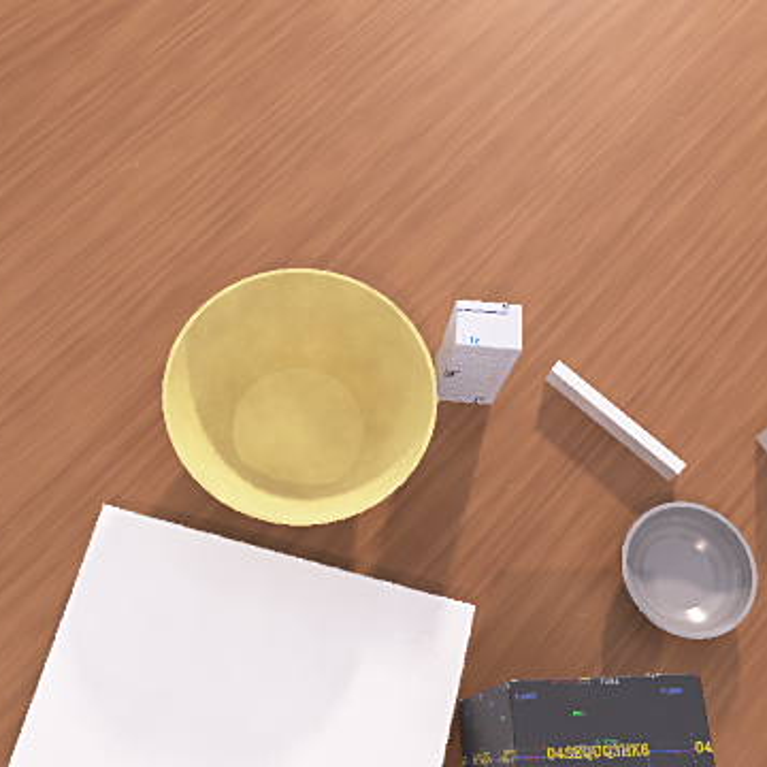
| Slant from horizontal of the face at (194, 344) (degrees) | 67 |
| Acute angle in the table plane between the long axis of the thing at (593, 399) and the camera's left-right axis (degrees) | 42 |
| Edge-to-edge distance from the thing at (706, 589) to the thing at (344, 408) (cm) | 15.3 |
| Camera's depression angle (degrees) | 68 |
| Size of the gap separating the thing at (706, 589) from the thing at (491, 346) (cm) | 12.4 |
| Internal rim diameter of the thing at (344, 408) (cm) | 16.4 |
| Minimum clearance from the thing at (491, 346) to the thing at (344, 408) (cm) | 1.4 |
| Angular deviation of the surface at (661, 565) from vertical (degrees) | 90 |
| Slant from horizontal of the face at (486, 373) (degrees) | 90 |
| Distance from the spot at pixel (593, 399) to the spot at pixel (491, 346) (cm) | 11.8 |
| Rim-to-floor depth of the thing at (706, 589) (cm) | 2.0 |
